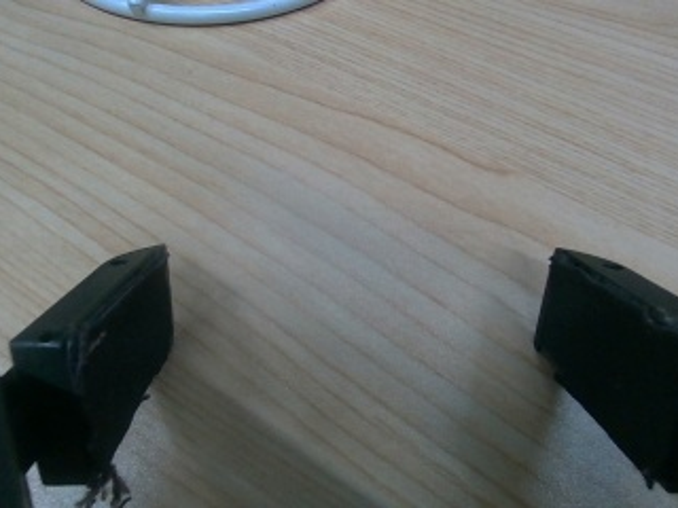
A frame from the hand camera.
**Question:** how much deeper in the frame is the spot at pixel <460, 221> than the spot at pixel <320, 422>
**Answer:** 2.5 cm

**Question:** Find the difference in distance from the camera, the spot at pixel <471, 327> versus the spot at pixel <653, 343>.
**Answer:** 5.8 cm

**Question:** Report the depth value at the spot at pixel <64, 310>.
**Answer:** 7.1 cm

